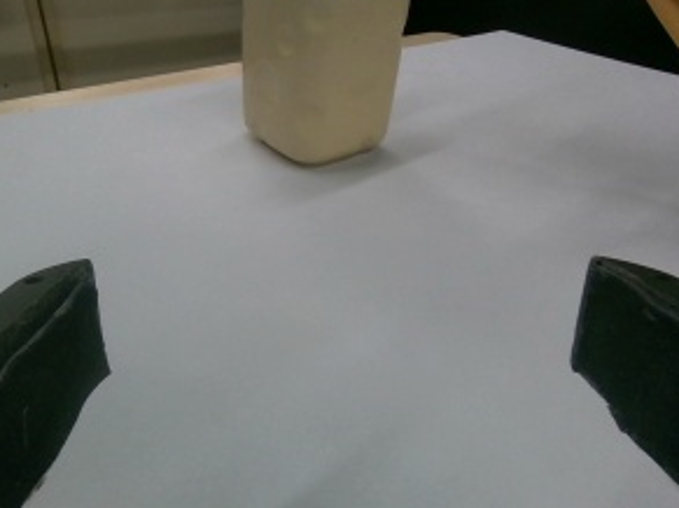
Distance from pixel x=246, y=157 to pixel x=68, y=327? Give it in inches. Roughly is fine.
10in
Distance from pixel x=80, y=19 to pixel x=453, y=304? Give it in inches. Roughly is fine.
57in
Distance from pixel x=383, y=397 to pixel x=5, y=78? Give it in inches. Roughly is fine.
57in
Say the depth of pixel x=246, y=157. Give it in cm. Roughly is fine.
33cm
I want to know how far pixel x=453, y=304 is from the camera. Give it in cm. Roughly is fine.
23cm
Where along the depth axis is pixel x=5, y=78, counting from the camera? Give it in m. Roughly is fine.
1.21m
